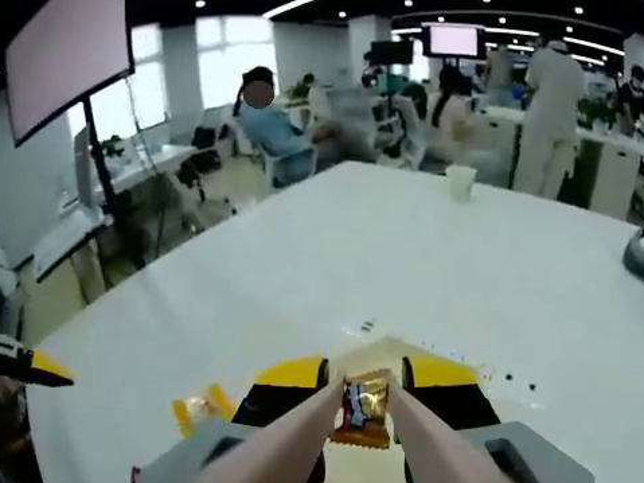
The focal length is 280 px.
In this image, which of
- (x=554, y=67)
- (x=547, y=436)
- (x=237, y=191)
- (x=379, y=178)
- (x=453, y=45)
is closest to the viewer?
(x=547, y=436)

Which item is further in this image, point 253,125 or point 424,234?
point 253,125

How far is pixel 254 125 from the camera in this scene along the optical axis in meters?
1.602

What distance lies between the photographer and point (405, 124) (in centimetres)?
201.4

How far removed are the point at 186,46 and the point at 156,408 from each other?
5190 millimetres

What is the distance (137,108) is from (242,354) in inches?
187.64

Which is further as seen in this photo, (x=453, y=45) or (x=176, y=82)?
(x=176, y=82)

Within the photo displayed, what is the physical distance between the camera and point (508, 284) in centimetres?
38.1

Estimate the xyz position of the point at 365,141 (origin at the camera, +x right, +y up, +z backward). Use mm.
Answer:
(303, 729, -1978)

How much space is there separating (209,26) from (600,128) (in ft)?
18.800

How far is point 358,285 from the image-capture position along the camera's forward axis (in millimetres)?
444

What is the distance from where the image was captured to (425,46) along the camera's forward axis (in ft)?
6.700

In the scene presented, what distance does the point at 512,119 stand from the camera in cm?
178.4

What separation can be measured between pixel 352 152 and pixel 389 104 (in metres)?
1.908

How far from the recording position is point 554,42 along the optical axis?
990 mm

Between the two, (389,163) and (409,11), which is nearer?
(389,163)

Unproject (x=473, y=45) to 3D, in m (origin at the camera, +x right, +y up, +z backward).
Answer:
(1.308, 1.791, -1.849)

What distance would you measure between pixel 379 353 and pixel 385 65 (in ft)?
12.416

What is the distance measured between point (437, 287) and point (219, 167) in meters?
2.322

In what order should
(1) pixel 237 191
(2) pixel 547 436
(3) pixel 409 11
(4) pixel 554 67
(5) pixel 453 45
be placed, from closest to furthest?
(2) pixel 547 436 → (4) pixel 554 67 → (5) pixel 453 45 → (1) pixel 237 191 → (3) pixel 409 11

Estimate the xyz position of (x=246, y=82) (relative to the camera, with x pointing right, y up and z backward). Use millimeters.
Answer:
(-485, 931, -1478)

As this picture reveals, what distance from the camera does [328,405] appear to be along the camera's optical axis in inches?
3.17

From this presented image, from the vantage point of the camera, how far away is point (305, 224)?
64.3cm
